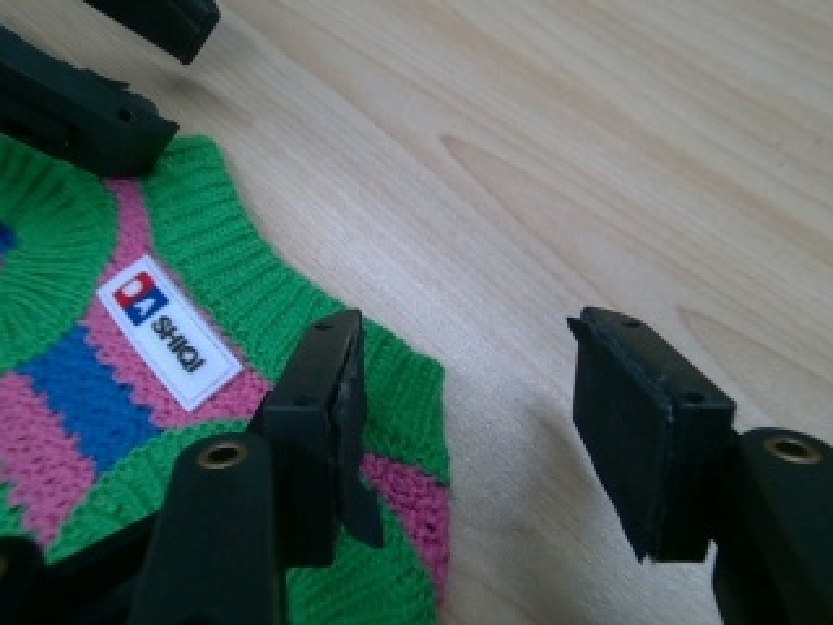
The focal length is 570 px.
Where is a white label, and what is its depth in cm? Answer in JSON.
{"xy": [183, 352], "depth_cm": 10.5}
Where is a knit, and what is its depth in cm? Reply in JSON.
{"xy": [35, 430], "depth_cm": 9.6}
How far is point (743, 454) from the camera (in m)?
0.064
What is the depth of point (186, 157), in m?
0.146
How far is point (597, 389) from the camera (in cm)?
8.8
